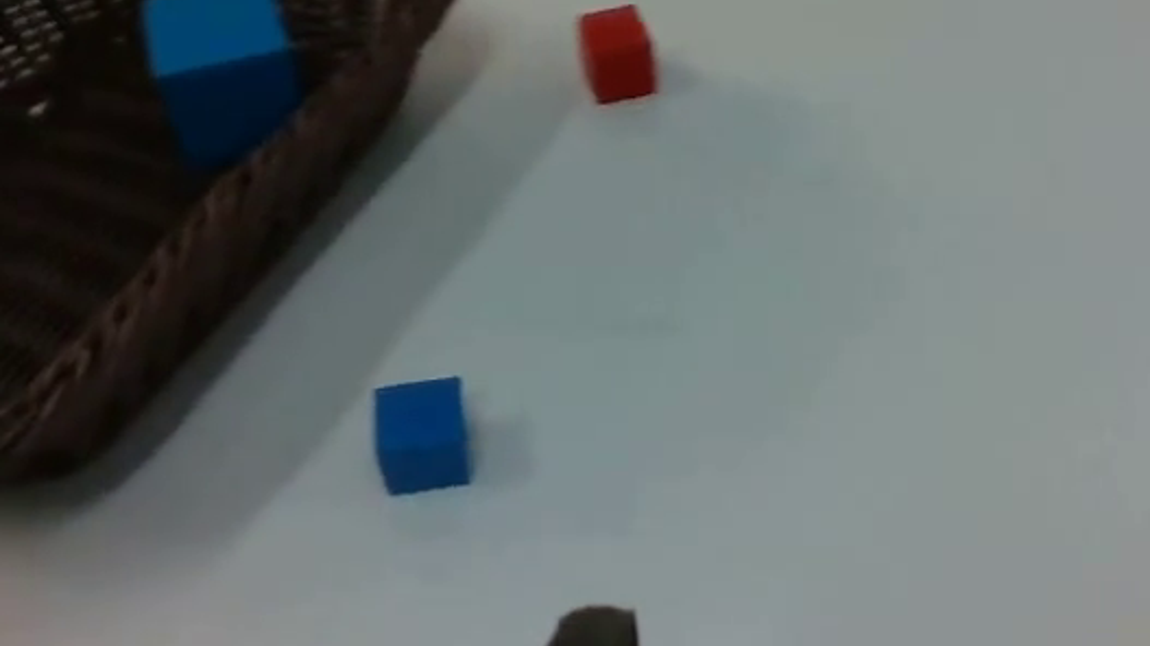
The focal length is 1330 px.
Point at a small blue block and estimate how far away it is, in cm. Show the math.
Pixel: (420, 415)
Edges: (414, 382), (428, 490)
Span in the image = sqrt((428 - 414)^2 + (490 - 382)^2) = 109 px
Physical span ≈ 3.7 cm
Distance from the camera = focal length * physical span / span in the image = 1330 * 3.7 / 109 = 45.1 cm
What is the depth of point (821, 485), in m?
0.46
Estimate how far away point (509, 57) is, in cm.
61.8
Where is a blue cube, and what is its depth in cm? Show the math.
Pixel: (221, 55)
Edges: (160, 91), (291, 48)
Span in the image = sqrt((291 - 160)^2 + (91 - 48)^2) = 138 px
Physical span ≈ 5.1 cm
Distance from the camera = focal length * physical span / span in the image = 1330 * 5.1 / 138 = 49.2 cm
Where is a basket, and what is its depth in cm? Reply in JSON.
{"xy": [99, 223], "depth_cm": 53.6}
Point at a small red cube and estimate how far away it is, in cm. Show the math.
Pixel: (618, 60)
Edges: (608, 9), (626, 99)
Span in the image = sqrt((626 - 608)^2 + (99 - 9)^2) = 92 px
Physical span ≈ 4.0 cm
Distance from the camera = focal length * physical span / span in the image = 1330 * 4.0 / 92 = 57.8 cm
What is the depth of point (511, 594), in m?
0.43
